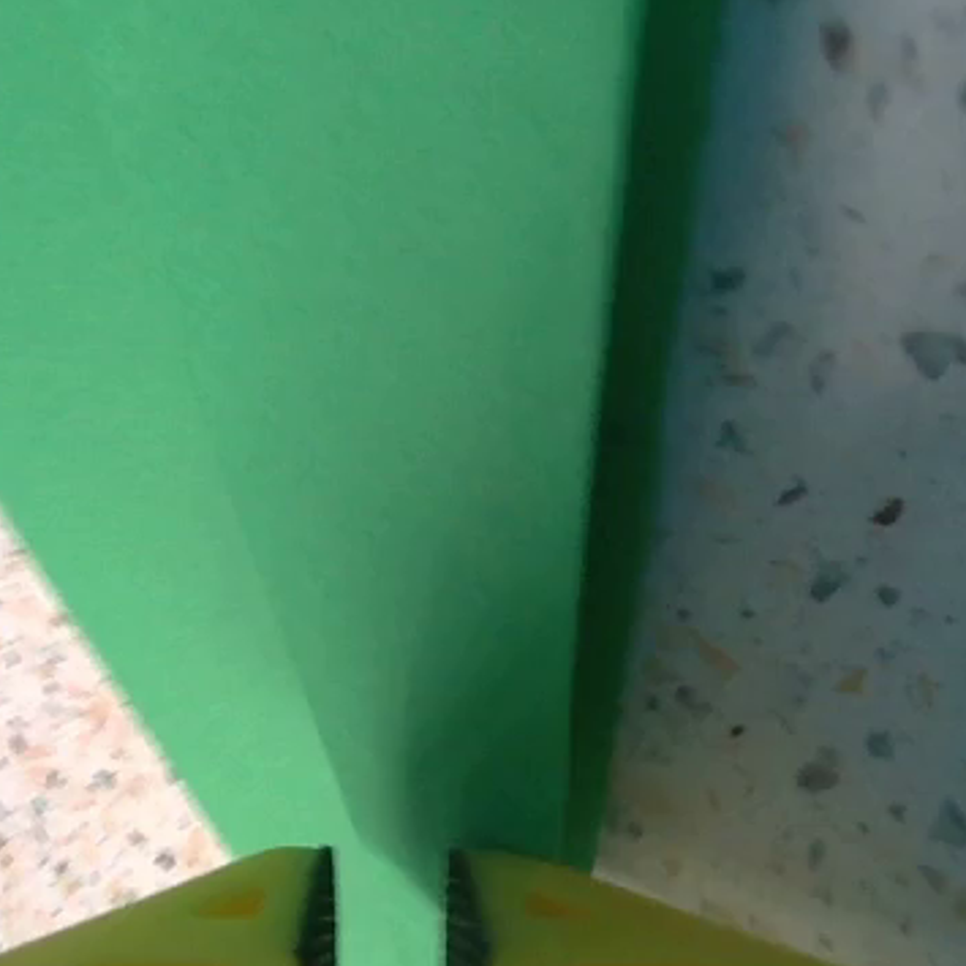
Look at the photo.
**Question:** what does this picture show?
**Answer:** it's a close-up of a large plain green object in front of a gripper's two yellow-green fingers, with speckled surfaces on either side.

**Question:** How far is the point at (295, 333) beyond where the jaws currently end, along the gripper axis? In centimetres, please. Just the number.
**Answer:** 2.6

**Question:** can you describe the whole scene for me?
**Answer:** a big, smooth green object fills much of the view, with a darker green strip along its right side. speckled surfaces show on both sides of it, bright and pinkish on the left and bluish grey in shade on the right. two yellow-green gripper fingers with dark ridged tips poke in at the bottom.

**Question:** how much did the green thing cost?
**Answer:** there's no way to tell its price from the photo.

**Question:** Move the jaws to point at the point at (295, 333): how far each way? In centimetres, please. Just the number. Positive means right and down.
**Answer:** -0.9, -4.3

